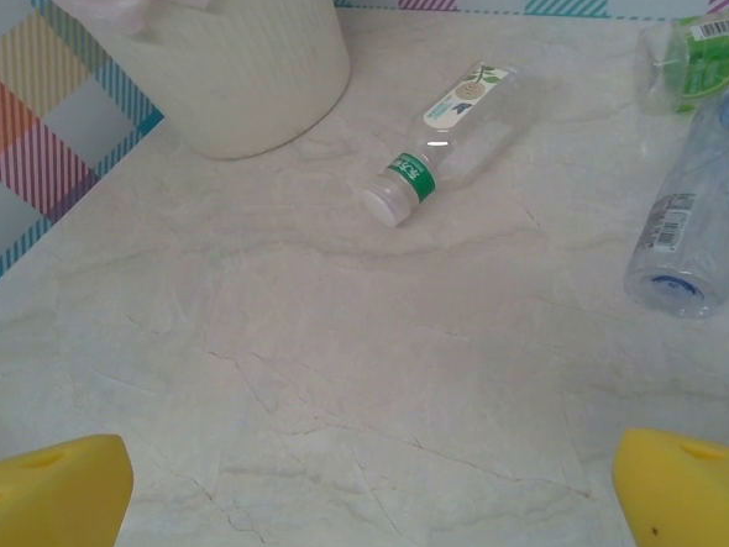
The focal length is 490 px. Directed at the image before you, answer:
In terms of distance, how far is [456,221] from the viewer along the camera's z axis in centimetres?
39.3

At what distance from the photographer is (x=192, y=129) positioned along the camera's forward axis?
513 millimetres

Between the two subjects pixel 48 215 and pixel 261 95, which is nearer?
pixel 261 95

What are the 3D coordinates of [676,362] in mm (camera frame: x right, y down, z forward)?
(183, 52, 283)

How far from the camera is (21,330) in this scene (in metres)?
0.492

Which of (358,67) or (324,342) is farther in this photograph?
(358,67)

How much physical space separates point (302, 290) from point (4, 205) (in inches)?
17.78

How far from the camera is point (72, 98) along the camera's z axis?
0.616 metres

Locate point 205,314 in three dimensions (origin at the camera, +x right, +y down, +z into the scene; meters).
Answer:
(-0.139, 0.036, 0.423)

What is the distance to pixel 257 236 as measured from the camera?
458 millimetres

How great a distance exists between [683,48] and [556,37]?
164mm

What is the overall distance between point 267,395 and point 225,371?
48 mm

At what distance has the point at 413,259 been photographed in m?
0.386

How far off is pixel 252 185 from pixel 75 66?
31.9 cm

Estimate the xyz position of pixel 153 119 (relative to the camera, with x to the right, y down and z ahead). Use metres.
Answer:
(-0.309, -0.227, 0.708)

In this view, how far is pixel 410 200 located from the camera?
37.7 centimetres

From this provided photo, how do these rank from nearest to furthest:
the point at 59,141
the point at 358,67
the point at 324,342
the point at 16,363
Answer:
the point at 324,342 → the point at 16,363 → the point at 358,67 → the point at 59,141

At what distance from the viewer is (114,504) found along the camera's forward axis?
8.8 cm

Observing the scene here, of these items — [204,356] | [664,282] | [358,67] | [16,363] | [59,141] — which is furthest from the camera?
[59,141]

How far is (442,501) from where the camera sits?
28.0cm

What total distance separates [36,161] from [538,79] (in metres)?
0.601

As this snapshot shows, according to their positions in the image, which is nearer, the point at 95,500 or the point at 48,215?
the point at 95,500

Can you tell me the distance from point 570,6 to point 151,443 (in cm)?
57.6
